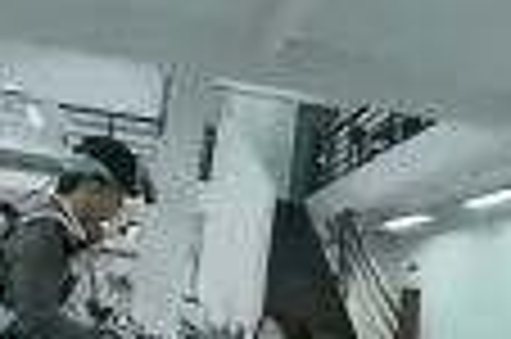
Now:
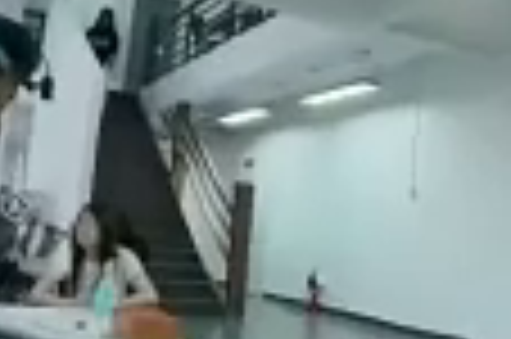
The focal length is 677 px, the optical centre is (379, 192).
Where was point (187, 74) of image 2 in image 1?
[351, 182]
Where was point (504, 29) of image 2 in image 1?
out of view
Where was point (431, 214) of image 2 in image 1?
out of view
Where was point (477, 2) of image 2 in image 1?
out of view
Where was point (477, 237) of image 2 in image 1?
out of view
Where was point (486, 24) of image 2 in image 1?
out of view
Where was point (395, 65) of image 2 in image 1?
out of view
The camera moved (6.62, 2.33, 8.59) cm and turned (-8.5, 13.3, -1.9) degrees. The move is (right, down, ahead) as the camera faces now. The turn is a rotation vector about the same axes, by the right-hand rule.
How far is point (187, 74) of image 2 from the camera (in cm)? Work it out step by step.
Same point in image 1: (351, 182)
Lens distortion: small
Corrected for the turn = (351, 182) rotated by (8.5, -13.3, 1.9) degrees = (189, 74)
Parallax in x = 189 − 187 = 2 px, too small to triangulate
Depth ≈ 530.7 cm
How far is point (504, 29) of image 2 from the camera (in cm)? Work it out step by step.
Same point in image 1: out of view, so can't triangulate
Depth ≈ 502.7 cm
